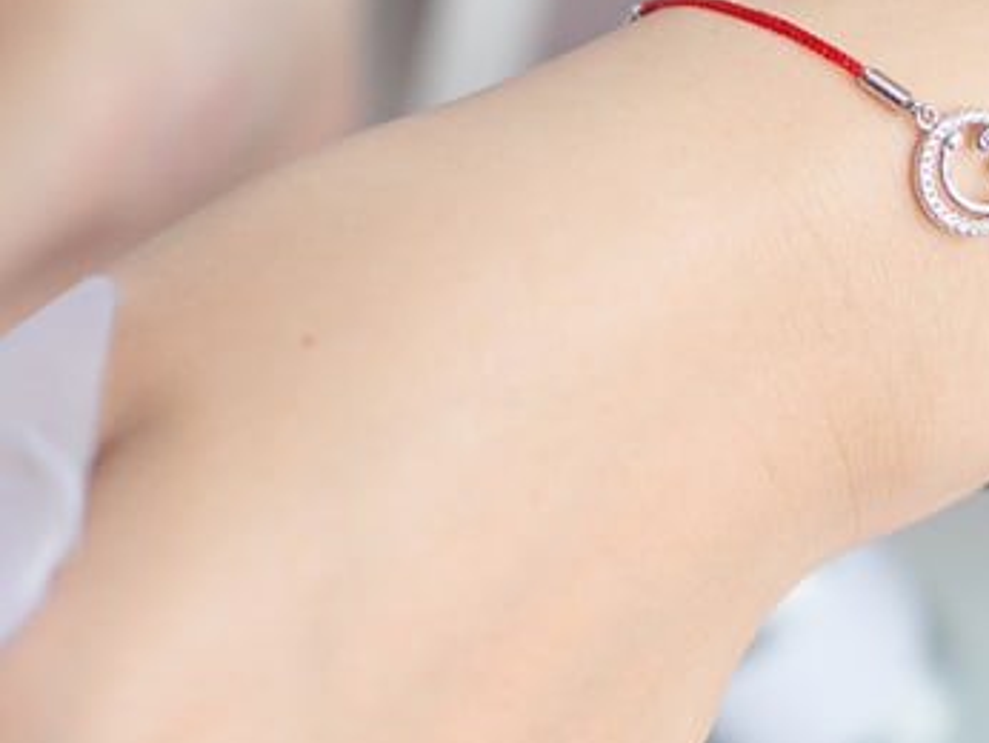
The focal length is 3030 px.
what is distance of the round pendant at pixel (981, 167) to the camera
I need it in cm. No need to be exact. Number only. 29
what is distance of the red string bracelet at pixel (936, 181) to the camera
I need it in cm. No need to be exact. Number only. 28
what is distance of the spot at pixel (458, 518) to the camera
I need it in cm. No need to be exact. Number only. 27
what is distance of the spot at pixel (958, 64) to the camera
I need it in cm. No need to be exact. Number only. 29
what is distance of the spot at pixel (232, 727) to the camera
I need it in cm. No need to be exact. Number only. 26
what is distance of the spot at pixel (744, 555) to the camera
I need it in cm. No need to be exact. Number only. 29
